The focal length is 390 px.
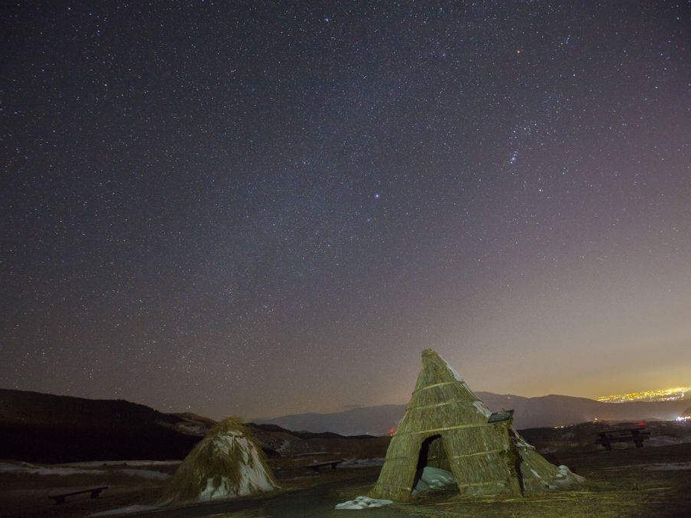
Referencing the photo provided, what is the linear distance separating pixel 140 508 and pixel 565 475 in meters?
14.6

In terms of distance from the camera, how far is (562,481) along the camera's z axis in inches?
361

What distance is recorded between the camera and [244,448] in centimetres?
1719

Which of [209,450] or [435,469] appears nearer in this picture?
[435,469]

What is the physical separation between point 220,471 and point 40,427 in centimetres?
4057

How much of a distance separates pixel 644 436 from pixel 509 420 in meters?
16.5

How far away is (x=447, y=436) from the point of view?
33.3 ft

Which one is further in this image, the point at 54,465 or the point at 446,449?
the point at 54,465

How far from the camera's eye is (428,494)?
10716 millimetres

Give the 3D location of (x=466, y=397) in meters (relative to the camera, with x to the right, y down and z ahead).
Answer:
(3.38, 3.93, 10.93)

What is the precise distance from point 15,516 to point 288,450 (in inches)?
1499

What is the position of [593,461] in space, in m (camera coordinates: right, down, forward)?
(9.53, 7.85, 15.05)

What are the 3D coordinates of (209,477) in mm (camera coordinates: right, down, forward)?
(-5505, 8908, 15724)

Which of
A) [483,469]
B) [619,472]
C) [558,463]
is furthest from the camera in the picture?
[558,463]

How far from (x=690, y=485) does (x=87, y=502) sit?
23.4 meters

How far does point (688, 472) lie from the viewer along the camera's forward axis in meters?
9.48

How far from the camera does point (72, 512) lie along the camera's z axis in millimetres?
14757

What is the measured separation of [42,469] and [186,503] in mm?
18736

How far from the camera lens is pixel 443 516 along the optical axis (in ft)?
24.6

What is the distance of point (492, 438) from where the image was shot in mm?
9624

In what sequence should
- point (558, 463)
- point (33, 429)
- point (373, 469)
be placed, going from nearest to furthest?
point (558, 463) < point (373, 469) < point (33, 429)

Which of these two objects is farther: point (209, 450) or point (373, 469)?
point (373, 469)

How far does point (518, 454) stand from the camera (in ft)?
31.1
